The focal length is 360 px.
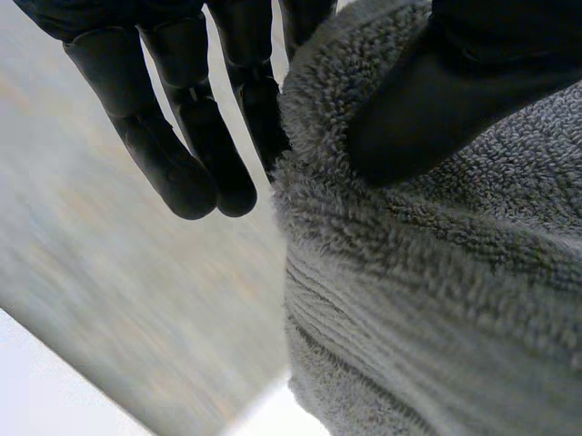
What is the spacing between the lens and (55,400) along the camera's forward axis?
0.502m

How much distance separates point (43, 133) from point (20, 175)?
6.7cm

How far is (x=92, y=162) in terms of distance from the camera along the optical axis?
1.667ft

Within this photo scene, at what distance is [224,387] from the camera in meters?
0.567

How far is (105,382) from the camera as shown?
53.6 cm

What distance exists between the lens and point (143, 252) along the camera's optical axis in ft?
1.738

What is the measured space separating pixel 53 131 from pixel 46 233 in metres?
0.146

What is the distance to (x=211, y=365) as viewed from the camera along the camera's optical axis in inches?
22.09

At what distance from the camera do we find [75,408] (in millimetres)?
508

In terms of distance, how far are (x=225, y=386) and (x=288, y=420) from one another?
11.4cm

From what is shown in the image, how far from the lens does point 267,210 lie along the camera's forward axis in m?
0.558

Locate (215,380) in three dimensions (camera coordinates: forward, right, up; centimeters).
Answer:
(56.4, -12.0, -25.3)

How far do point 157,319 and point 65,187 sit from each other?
233 millimetres

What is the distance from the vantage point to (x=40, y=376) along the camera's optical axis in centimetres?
50.1

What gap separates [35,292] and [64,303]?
0.041 m

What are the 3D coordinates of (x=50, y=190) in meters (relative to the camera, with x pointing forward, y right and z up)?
(0.502, -0.343, 0.044)

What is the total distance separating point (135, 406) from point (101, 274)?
21.2 centimetres

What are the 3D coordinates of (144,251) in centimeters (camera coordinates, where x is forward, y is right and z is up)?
(53.0, -22.0, -4.5)
